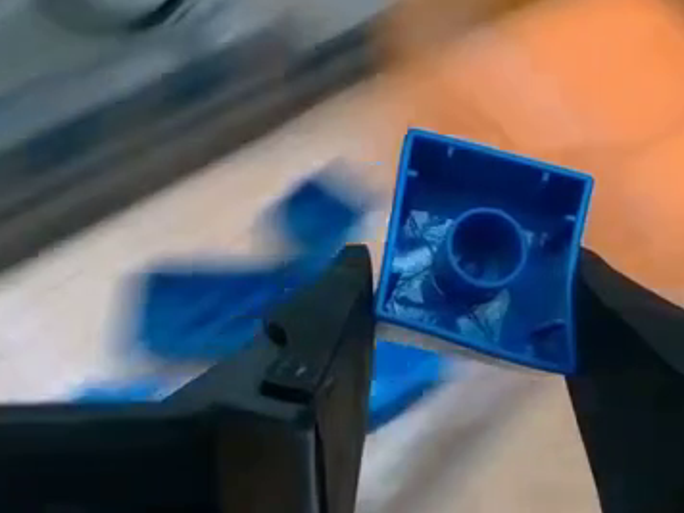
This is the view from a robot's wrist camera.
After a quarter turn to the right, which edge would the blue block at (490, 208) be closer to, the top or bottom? bottom
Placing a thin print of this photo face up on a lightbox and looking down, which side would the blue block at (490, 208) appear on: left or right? right
